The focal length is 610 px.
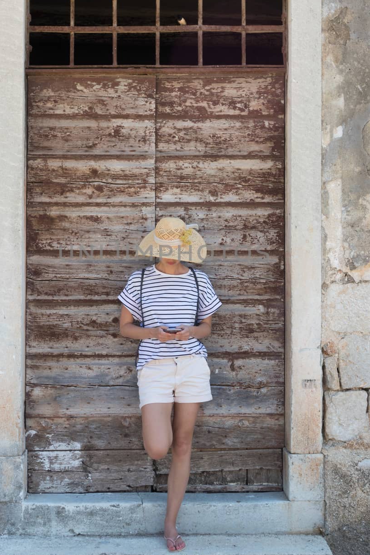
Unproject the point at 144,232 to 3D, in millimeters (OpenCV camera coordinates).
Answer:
(-266, -294, 3943)

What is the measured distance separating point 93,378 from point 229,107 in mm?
2001

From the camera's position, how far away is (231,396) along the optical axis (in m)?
4.03

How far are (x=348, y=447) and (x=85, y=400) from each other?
1.71m

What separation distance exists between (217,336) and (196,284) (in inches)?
20.5

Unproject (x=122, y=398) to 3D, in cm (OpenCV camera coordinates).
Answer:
(-41, 79, 398)

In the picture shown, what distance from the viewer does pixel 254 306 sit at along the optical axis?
4021 millimetres

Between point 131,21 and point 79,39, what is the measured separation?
1.81 feet

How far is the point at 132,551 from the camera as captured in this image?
363 centimetres

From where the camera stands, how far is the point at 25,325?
3935mm

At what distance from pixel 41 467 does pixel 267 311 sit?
179cm

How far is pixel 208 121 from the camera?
3971 millimetres

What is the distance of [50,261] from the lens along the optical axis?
3.94 meters

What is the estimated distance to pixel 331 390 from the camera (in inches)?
154

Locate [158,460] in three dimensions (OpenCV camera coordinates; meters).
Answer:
(-0.17, 1.19, 4.01)

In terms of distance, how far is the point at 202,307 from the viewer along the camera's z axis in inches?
144

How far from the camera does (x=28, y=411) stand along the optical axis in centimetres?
395

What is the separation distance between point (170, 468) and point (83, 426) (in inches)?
24.5
